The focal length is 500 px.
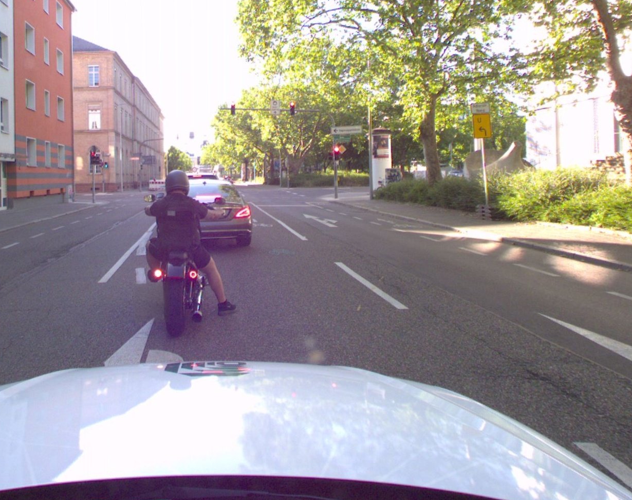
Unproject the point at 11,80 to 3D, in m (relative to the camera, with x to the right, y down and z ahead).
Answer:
(-13.24, -7.17, 18.70)

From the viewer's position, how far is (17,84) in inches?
758

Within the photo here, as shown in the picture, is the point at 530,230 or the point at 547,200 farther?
the point at 547,200

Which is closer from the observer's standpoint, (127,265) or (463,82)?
(127,265)

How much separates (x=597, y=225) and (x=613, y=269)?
4.15 m

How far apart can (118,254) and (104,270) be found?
5.02 feet

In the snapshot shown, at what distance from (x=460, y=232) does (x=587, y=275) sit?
17.9ft

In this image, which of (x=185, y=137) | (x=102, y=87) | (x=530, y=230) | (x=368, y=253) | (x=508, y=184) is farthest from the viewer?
(x=185, y=137)

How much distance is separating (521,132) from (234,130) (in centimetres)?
3676

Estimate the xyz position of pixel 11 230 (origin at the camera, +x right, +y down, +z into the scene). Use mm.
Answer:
(-9380, -465, 13842)

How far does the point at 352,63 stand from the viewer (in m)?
26.8

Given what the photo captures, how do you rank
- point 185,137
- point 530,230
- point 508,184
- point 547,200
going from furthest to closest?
point 185,137, point 508,184, point 547,200, point 530,230

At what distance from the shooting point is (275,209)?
22.0m

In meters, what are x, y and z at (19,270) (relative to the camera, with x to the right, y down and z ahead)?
(-5.06, 0.42, 7.78)

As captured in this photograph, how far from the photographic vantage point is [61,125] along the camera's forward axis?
25877 millimetres

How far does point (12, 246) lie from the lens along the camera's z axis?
10.6 metres

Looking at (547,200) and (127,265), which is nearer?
(127,265)

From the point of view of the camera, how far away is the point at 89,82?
43185mm

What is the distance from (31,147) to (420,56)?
709 inches

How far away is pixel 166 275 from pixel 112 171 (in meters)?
44.8

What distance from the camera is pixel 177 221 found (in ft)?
15.7

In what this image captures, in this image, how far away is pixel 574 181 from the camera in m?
15.3

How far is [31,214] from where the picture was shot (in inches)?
728
